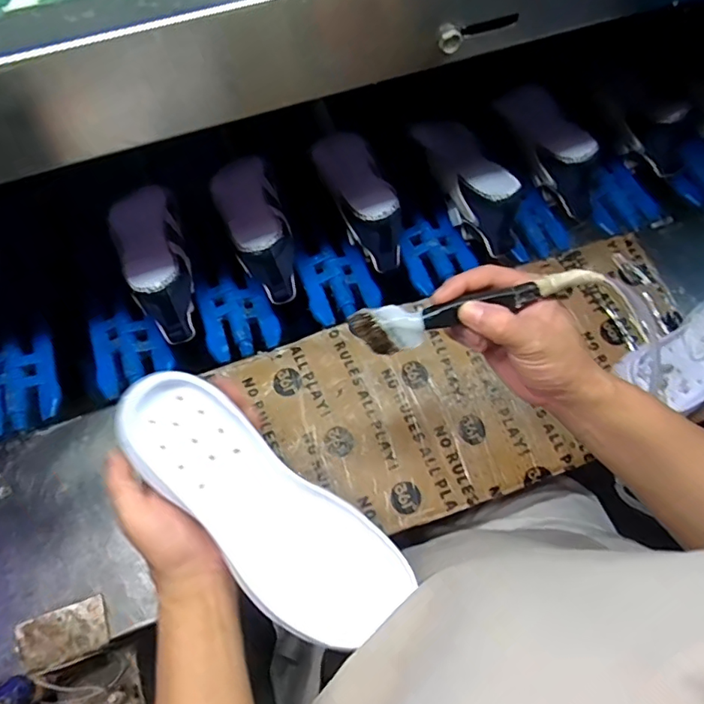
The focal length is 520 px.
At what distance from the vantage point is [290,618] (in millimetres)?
386

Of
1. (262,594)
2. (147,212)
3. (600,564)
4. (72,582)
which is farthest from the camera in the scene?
(147,212)

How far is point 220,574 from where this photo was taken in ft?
1.365

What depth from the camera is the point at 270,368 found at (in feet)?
2.005

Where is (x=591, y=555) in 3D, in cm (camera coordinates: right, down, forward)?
(17.0, 14.5, 37.1)

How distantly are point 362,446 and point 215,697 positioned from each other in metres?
0.273

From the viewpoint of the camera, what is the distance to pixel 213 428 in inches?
16.99

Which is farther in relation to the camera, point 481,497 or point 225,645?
point 481,497

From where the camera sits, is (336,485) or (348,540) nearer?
(348,540)

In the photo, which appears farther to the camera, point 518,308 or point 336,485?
point 336,485

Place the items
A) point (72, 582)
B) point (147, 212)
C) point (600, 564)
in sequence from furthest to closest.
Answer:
point (147, 212), point (72, 582), point (600, 564)

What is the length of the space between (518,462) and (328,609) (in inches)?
11.23

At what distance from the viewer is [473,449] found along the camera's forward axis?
0.579m

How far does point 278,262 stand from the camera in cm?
62.5

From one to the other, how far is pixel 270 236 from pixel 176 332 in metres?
0.164

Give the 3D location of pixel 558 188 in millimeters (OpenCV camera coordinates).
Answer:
(280, -222, 706)

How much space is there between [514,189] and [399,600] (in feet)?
1.577

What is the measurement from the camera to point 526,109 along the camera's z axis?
0.743 m

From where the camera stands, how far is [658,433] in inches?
15.17

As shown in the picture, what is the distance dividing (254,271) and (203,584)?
36.3cm

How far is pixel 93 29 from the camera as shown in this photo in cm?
28.6

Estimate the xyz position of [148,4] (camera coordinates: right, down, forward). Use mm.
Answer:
(-112, -193, 288)

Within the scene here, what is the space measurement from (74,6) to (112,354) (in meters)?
0.442
